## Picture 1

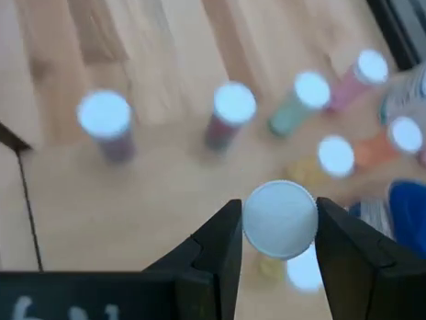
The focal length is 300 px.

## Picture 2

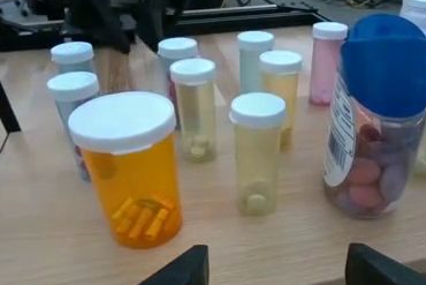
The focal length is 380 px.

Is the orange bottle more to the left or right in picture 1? right
